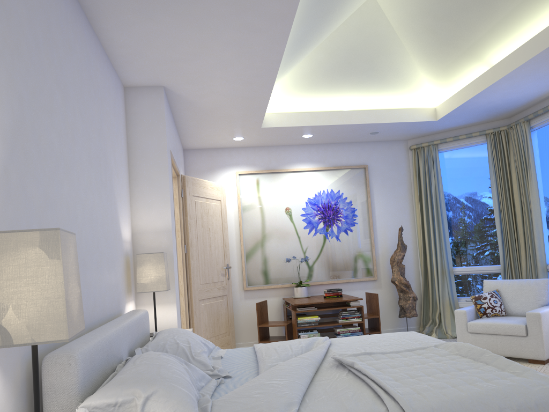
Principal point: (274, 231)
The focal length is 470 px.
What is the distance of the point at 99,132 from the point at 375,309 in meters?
3.72

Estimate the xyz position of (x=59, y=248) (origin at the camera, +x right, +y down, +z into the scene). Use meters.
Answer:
(-0.52, 0.04, 1.15)

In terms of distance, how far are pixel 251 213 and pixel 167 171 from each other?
7.36 feet

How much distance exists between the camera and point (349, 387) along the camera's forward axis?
194cm

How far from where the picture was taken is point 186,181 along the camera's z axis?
4.95 metres

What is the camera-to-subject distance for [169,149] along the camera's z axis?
12.7ft

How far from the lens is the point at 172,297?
11.9ft

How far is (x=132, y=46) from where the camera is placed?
10.0ft

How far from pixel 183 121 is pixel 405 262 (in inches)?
129

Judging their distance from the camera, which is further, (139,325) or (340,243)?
(340,243)

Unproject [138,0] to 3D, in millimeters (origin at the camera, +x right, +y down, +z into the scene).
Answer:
(-725, -1233, 2534)

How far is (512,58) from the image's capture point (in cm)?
395

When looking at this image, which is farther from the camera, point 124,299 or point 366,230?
point 366,230

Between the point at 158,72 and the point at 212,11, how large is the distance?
0.92 m

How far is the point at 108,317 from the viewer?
106 inches

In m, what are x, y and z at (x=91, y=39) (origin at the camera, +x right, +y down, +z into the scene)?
(-1.06, -1.11, 2.75)

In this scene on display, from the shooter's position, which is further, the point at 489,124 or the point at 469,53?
the point at 489,124

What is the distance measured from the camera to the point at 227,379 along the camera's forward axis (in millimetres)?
2331

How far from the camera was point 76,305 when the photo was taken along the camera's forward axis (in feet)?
4.11

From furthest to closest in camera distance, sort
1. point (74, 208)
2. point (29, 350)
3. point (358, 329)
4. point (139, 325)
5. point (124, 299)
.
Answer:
point (358, 329) > point (124, 299) > point (139, 325) > point (74, 208) > point (29, 350)

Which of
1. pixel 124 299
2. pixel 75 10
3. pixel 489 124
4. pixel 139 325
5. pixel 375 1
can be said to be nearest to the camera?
pixel 75 10

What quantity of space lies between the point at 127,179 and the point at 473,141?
413 centimetres

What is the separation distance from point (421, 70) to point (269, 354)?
12.3 ft
